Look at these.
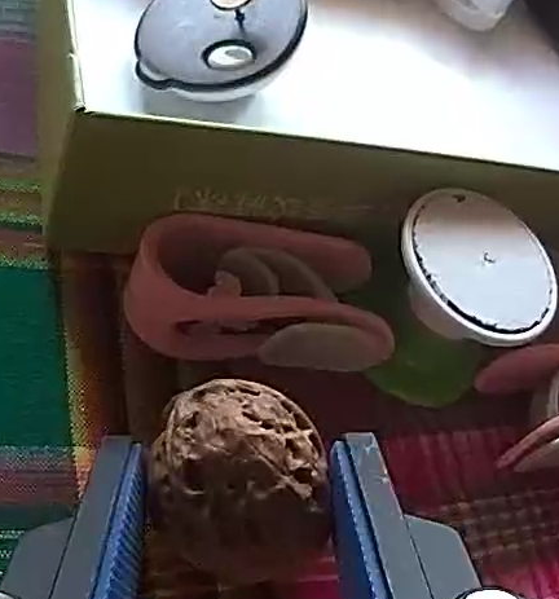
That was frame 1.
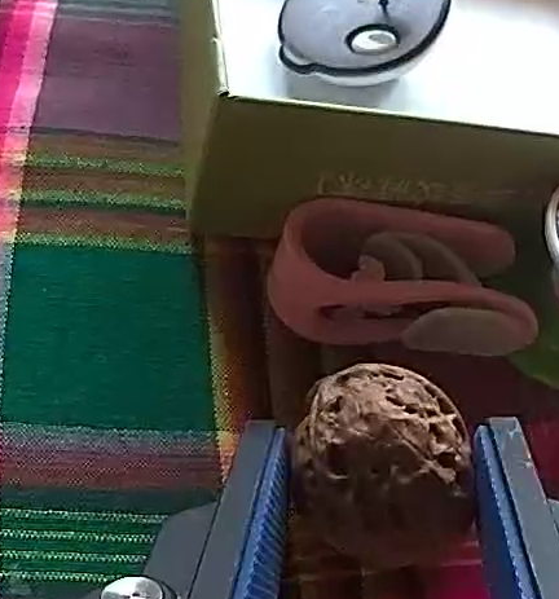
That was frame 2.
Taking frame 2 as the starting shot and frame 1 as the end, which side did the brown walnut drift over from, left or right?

right

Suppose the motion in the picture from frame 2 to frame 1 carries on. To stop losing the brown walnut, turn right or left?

left

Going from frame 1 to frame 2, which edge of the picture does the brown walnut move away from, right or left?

left

